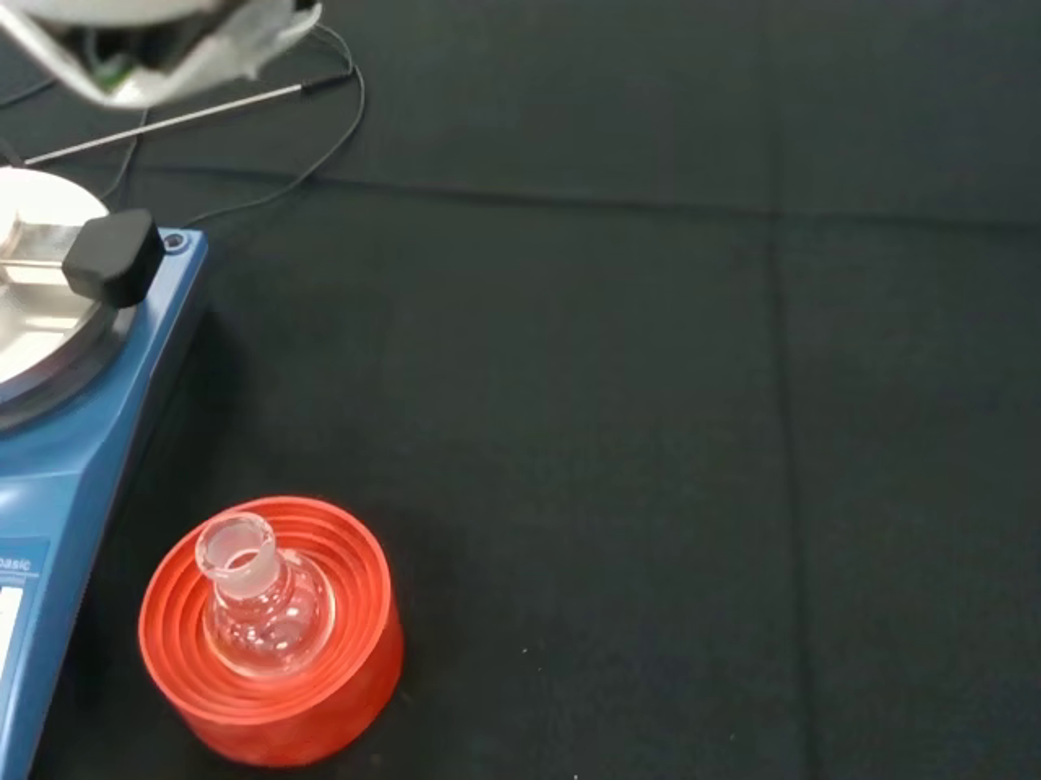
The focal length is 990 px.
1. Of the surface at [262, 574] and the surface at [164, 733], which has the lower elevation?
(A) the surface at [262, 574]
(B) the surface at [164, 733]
(B)
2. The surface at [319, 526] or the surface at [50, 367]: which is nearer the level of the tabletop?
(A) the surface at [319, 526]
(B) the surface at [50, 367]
(A)
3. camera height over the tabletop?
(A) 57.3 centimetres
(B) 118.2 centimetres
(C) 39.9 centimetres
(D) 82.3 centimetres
(C)
